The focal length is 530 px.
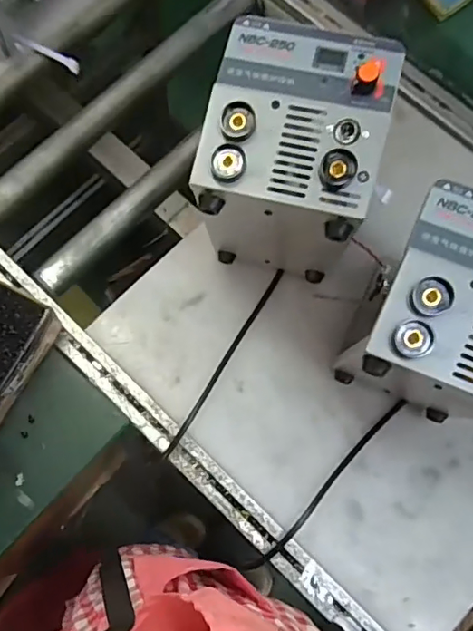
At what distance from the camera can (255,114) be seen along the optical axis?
486 millimetres

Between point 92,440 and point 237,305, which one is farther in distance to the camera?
point 237,305

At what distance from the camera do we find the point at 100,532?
1.203 meters

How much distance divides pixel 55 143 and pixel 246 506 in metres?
0.603

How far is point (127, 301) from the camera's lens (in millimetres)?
721

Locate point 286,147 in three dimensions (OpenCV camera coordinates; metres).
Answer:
(0.041, -0.143, 0.487)

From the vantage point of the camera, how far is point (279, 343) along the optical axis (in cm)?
72.3

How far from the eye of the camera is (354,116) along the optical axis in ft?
1.598

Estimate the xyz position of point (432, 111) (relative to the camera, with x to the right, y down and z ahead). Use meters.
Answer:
(0.288, -0.298, 0.871)

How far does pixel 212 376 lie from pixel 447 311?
332 mm

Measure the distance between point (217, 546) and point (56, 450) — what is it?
2.330ft

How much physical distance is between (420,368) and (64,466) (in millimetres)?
435

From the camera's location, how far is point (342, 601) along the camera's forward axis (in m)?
0.621

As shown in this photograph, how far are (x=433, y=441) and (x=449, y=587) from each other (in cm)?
17.9

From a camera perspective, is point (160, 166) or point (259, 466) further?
point (160, 166)

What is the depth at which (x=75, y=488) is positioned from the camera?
1.206m

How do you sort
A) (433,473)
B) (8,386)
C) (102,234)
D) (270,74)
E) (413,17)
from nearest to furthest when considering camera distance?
(270,74) → (8,386) → (433,473) → (102,234) → (413,17)

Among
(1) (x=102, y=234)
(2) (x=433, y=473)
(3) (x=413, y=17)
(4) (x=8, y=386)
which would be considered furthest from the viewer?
(3) (x=413, y=17)

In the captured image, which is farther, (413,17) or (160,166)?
(413,17)

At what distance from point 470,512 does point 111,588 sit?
0.465 metres

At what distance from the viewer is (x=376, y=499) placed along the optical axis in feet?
2.178

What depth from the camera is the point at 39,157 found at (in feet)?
2.647

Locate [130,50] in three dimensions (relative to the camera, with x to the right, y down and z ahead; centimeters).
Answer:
(-24.1, -58.6, 124.4)
